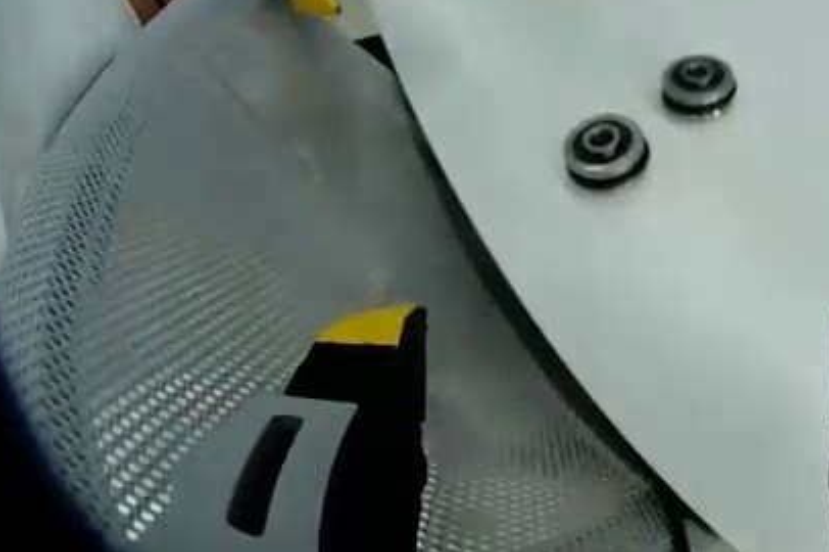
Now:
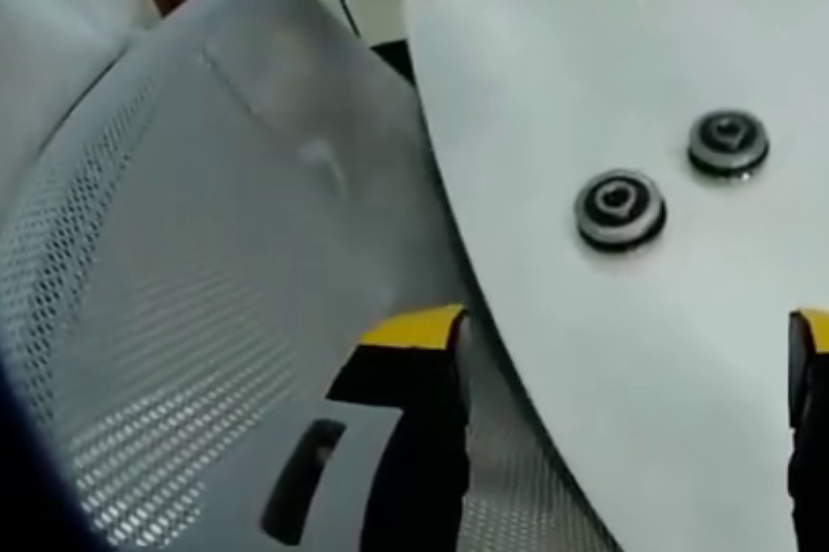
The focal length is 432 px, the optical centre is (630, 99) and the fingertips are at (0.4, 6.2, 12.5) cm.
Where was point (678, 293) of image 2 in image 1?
[667, 231]
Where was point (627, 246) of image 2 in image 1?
[614, 181]
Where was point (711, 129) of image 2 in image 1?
[681, 73]
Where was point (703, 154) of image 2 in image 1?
[676, 94]
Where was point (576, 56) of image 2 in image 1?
[544, 23]
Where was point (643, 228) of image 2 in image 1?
[629, 164]
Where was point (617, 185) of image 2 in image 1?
[602, 127]
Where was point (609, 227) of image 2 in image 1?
[596, 165]
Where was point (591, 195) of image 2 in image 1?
[578, 137]
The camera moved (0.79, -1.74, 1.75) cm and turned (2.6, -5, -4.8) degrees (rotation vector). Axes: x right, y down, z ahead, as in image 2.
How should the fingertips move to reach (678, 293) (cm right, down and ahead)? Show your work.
In image 1: (667, 231)
Lens distortion: too large to triangulate
Depth ≈ 17.6 cm
Right of the camera ≈ 2.1 cm
Down from the camera ≈ 8.5 cm
Offset = (right, down, depth) − fingertips = (2.1, 8.5, 17.6) − (0.4, 6.2, 12.5) = (1.7, 2.3, 5.1) cm
Would the fingertips close on that exact spot? no
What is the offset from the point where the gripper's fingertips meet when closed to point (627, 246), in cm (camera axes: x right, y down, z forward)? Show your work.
In image 1: (614, 181)
Lens distortion: too large to triangulate
Depth ≈ 18.8 cm
Right of the camera ≈ -0.1 cm
Down from the camera ≈ 6.6 cm
Offset = (right, down, depth) − fingertips = (-0.1, 6.6, 18.8) − (0.4, 6.2, 12.5) = (-0.5, 0.4, 6.3) cm
Would the fingertips close on that exact spot? no
